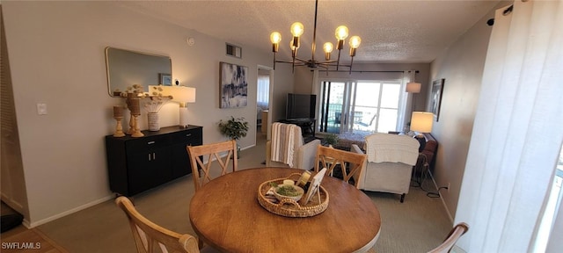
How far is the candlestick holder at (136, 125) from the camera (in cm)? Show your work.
Opposite edges: (137, 115), (137, 137)
Real size ≈ 27.0 cm
Size in pixels = 137 - 115 = 22 px
Focal length ≈ 230 px
Depth = focal length × real size / size in pixels = 230 × 27.0 / 22 = 282.3 cm
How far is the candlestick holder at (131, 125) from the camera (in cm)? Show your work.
Opposite edges: (132, 114), (129, 134)
Real size ≈ 25.6 cm
Size in pixels = √((132 - 129)² + (134 - 114)²) = 20 px
Depth = focal length × real size / size in pixels = 230 × 25.6 / 20 = 294.4 cm
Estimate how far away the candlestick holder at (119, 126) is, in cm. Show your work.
Opposite edges: (116, 117), (119, 137)
Real size ≈ 23.8 cm
Size in pixels = √((119 - 116)² + (137 - 117)²) = 20 px
Depth = focal length × real size / size in pixels = 230 × 23.8 / 20 = 273.7 cm
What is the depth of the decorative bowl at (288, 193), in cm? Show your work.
Opposite edges: (273, 190), (304, 193)
Real size ≈ 19.0 cm
Size in pixels = √((304 - 273)² + (193 - 190)²) = 31 px
Depth = focal length × real size / size in pixels = 230 × 19.0 / 31 = 141.0 cm
